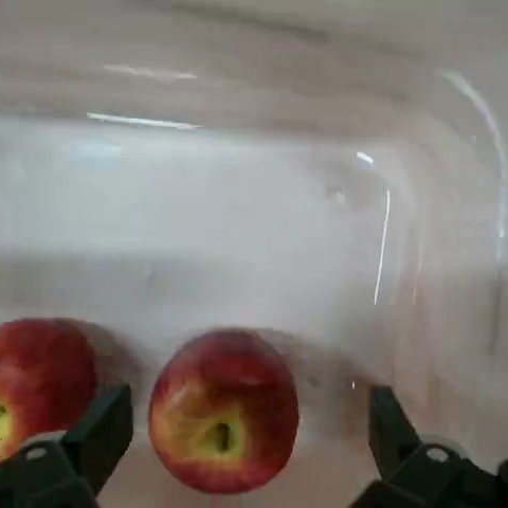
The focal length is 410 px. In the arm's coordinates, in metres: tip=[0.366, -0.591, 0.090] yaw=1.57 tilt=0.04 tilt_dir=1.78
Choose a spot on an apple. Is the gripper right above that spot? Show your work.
Apple: at (224, 404)
Spot straight below the gripper: (255, 358)
Error right in the picture ≈ -0.014 m
Error up in the picture ≈ -0.017 m
Picture right, in the arm's axes = (cos(yaw), sin(yaw)) = (cos(1.57), sin(1.57)) = (0.001, 1.000)
Picture up, in the arm's axes = (-sin(yaw), cos(yaw)) = (-1.000, 0.001)
Move = error right × picture right + error up × picture up = -0.014 × (0.001, 1.000) + (-0.017) × (-1.000, 0.001) = (0.017, -0.014) m
Target = tip + move = (0.366, -0.591) + (0.017, -0.014) = (0.383, -0.605) m
Length of the move = √(0.017² + (-0.014)²) = 0.022 m
Lined up (within 0.02 m)? 0.022 ≥ 0.02, so no
